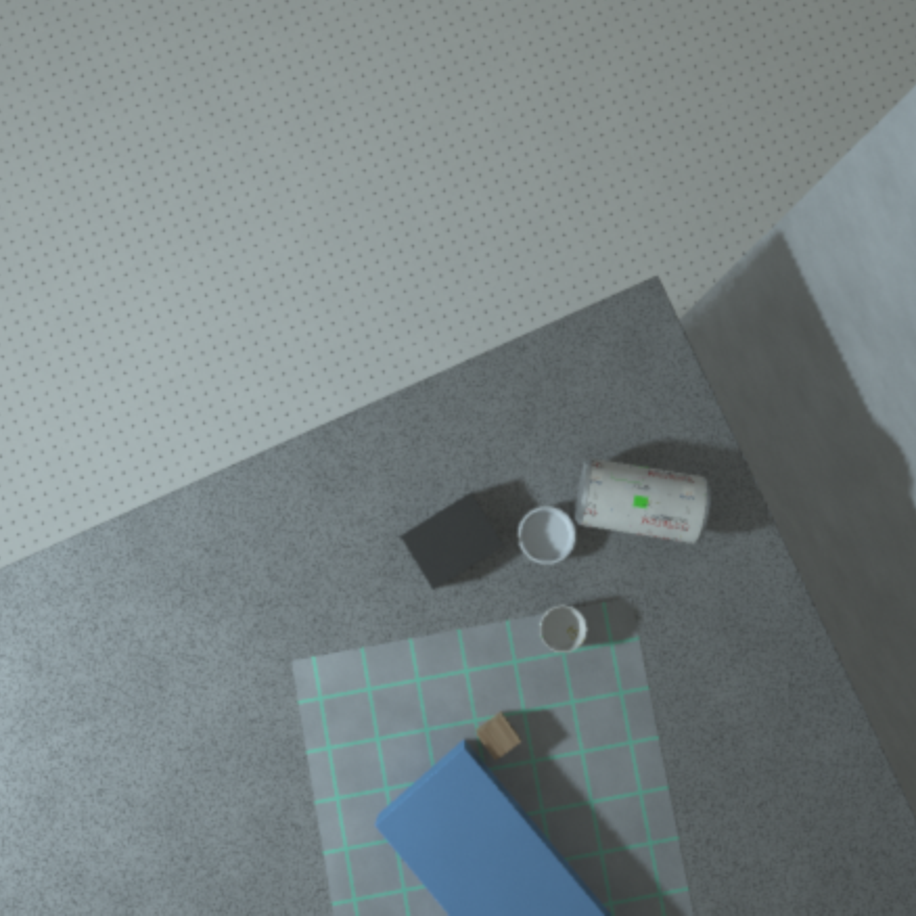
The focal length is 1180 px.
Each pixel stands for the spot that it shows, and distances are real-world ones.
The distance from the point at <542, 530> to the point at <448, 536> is 9.9 cm.
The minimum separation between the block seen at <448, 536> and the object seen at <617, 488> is 7.5 cm.
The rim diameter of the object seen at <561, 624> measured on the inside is 4.3 cm.
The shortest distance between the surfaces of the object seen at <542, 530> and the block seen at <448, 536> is 1.5 cm.
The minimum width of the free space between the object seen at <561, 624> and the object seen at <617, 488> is 8.1 cm.
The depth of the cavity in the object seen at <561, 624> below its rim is 2.6 cm.
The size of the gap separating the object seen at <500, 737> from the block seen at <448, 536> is 13.8 cm.
